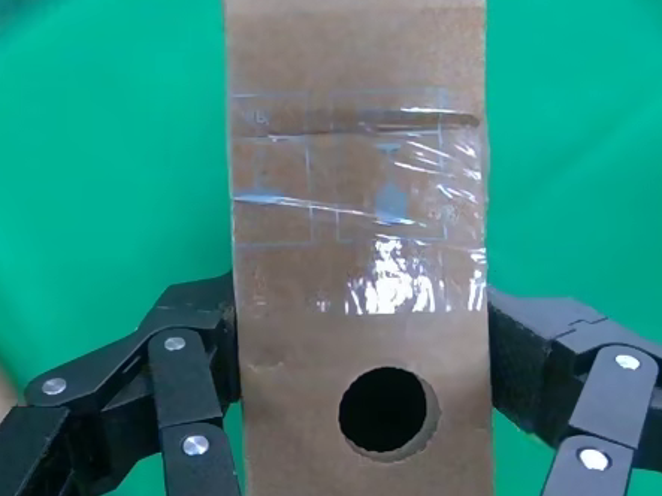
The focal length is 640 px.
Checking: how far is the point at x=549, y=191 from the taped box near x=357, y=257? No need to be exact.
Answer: ~0.19 meters.
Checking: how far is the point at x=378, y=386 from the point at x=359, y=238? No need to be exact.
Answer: ~0.03 meters.
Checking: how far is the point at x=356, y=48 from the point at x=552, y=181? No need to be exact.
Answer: ~0.19 meters.
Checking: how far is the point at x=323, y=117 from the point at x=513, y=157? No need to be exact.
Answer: ~0.19 meters.
